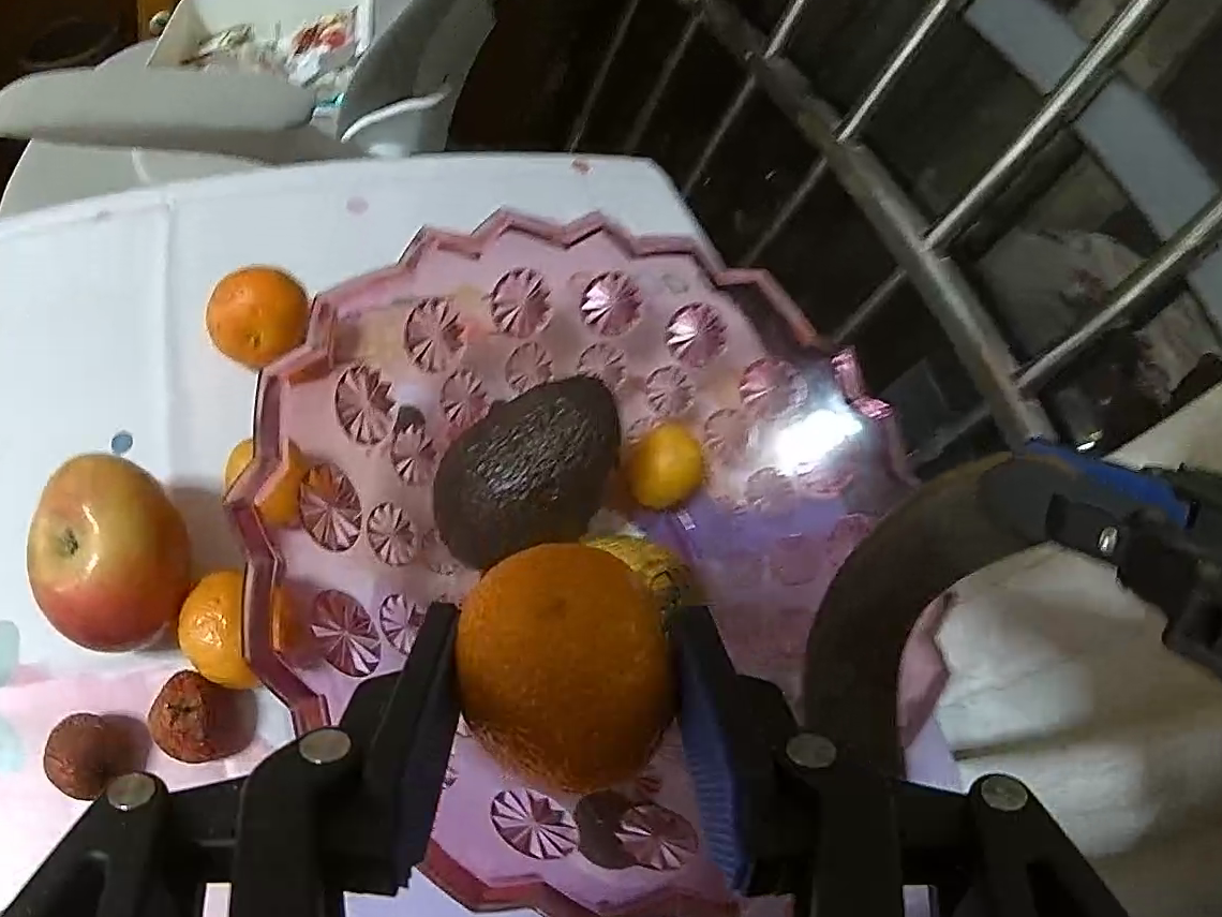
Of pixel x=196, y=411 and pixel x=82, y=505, pixel x=82, y=505 is higher.
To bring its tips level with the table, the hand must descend 12.7 cm.
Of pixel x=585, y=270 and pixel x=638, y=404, pixel x=585, y=270 is higher.
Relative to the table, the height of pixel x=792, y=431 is 4.0 cm.
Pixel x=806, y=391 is 5.3 cm above the table.
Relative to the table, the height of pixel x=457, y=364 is 3.4 cm.
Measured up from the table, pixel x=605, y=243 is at 6.5 cm.
